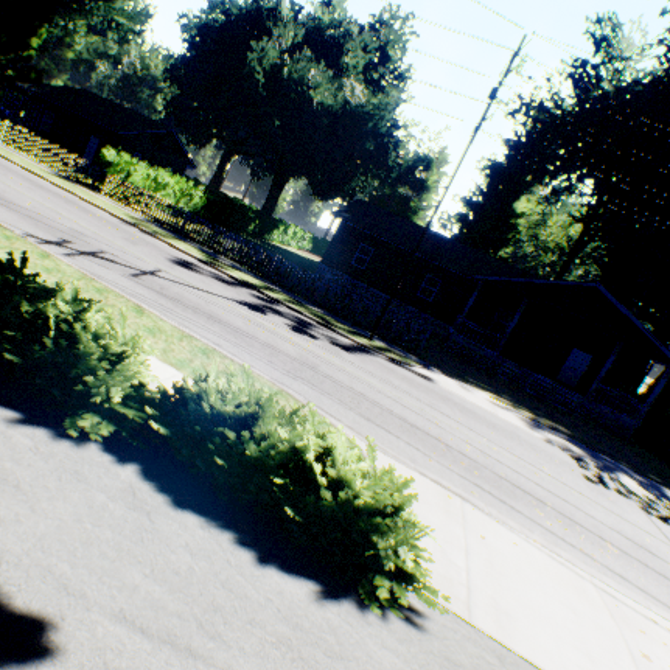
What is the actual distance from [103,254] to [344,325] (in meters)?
10.1

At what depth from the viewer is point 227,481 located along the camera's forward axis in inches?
223

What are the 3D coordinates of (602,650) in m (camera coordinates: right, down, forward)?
(3.12, 3.74, 6.65)

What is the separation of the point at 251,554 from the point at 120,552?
1329 mm

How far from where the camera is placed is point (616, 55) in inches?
2015

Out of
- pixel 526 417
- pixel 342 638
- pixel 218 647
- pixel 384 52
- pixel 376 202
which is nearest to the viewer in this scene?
pixel 218 647

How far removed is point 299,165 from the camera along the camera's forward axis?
4048 centimetres

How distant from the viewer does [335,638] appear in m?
4.56

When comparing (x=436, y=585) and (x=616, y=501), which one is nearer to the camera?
(x=436, y=585)

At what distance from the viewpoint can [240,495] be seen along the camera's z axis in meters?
5.56

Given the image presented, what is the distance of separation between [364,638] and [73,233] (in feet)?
43.5

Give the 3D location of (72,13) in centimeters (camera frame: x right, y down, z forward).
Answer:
(-3231, -3960, 5524)

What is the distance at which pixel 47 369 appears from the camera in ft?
17.4

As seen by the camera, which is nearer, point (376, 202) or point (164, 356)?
point (164, 356)

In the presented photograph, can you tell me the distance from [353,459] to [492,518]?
411cm

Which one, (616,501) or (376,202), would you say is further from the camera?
(376,202)

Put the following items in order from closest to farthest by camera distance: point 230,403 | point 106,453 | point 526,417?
1. point 106,453
2. point 230,403
3. point 526,417

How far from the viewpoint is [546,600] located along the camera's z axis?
279 inches

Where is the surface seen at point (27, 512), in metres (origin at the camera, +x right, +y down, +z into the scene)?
(-2.59, 1.48, 3.97)

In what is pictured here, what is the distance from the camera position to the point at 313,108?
39107 millimetres

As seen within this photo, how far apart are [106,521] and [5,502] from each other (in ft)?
2.79

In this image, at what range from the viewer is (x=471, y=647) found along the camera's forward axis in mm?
5459

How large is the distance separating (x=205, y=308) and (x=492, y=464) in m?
7.88
